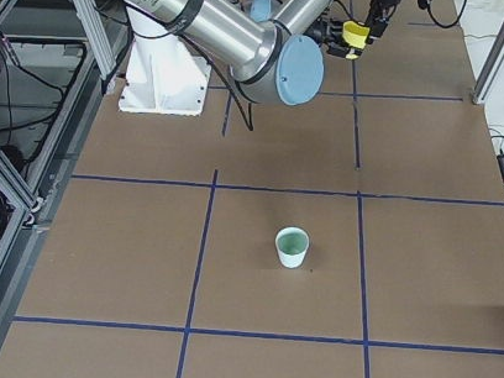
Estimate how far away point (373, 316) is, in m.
1.04
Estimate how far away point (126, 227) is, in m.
1.17
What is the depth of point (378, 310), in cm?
104.8
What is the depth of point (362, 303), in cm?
105.8
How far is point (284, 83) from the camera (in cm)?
77.5
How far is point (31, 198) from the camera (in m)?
2.14
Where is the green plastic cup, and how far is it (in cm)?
(292, 242), 112.2 cm
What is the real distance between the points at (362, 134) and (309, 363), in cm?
69.9
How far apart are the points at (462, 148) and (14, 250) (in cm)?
188.3
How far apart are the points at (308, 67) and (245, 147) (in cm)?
55.6
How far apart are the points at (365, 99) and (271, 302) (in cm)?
74.4
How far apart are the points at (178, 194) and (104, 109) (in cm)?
42.6
